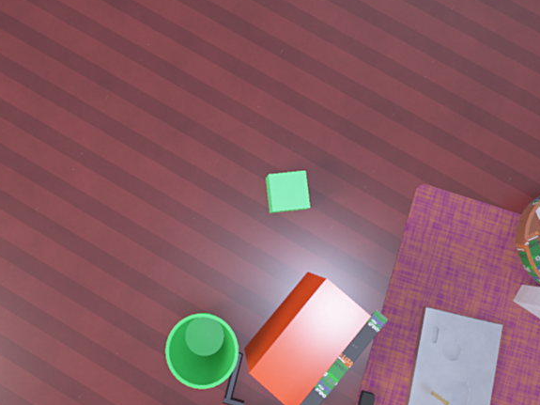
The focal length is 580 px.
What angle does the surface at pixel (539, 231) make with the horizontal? 0°.
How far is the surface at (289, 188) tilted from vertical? 90°.
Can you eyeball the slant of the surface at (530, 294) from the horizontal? 90°.
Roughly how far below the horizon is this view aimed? 84°.
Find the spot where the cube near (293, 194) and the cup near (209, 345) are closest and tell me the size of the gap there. 12.9 centimetres.
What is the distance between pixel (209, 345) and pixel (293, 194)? 19.7 centimetres.
